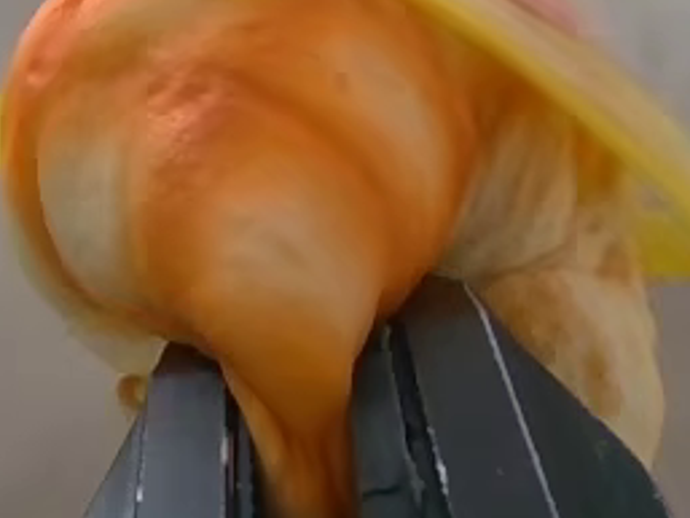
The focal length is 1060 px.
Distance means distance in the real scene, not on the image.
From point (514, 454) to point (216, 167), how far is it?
0.087 feet

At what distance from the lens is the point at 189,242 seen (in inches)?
2.76

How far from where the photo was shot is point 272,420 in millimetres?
71

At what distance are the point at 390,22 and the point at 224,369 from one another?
0.03 m

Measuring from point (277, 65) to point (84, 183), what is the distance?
0.053 ft

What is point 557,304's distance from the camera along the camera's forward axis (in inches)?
3.75

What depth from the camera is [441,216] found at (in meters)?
0.08

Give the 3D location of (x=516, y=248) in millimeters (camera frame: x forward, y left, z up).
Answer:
(94, -15, 1)

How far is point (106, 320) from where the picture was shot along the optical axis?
8.1 cm

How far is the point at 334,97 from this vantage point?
0.07m

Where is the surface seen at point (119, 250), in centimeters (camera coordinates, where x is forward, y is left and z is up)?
(7.4, 1.6, 0.1)

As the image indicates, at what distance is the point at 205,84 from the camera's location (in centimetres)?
7.4

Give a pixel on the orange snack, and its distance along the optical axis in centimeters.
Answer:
[261, 175], 7.1 centimeters

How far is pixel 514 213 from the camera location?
9.2 centimetres
